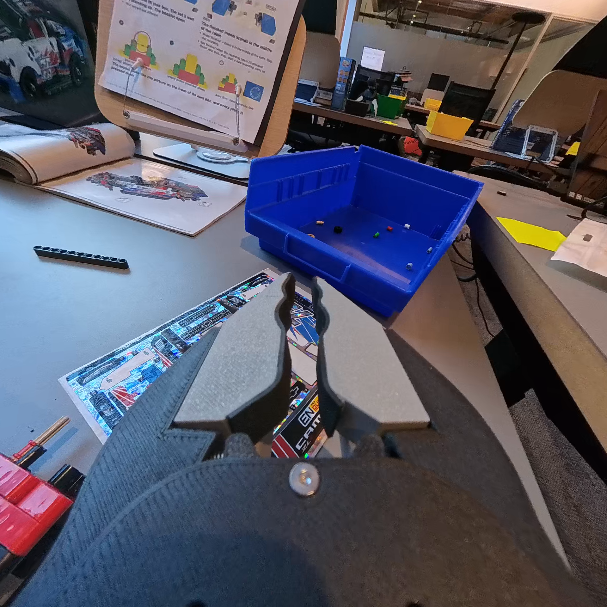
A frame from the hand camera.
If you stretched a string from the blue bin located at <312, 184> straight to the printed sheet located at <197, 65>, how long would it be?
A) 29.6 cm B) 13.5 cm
A)
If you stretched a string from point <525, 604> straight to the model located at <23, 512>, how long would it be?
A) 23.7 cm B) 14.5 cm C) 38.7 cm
B)
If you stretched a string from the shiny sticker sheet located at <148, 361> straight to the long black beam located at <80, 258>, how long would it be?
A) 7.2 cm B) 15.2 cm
B)
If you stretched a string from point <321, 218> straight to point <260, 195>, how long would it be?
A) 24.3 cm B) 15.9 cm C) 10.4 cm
B)
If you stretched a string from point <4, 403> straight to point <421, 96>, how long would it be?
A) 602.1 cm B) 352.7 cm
A)
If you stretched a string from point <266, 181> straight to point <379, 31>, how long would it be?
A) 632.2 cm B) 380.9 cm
A)
